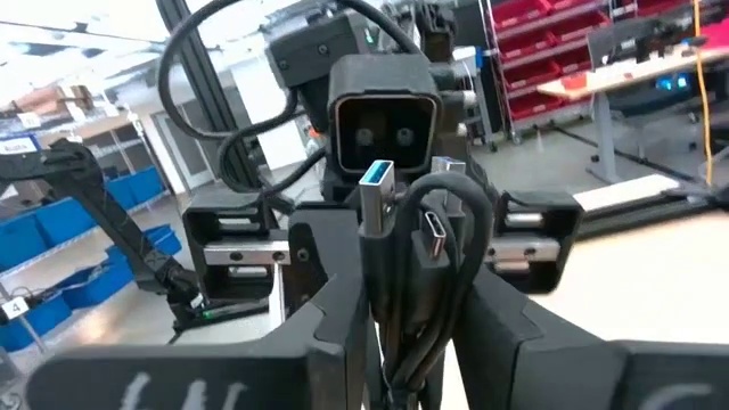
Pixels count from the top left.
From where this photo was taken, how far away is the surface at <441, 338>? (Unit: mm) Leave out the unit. 88
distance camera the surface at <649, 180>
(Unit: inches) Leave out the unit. 26.0
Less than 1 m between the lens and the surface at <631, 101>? no
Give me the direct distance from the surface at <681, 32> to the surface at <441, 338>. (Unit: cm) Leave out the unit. 268.2
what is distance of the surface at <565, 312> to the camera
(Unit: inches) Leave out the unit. 17.8
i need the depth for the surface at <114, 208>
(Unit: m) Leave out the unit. 0.641
